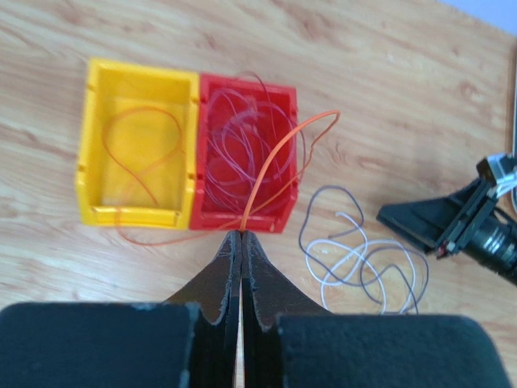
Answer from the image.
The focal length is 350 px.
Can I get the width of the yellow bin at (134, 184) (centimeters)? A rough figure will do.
12 cm.

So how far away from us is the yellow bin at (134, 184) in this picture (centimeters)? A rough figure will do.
44 cm.

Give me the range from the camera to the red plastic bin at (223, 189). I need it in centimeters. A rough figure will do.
47 cm.

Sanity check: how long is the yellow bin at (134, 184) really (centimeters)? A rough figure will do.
18 cm.

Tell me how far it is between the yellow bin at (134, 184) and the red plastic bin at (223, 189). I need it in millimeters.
114 mm.

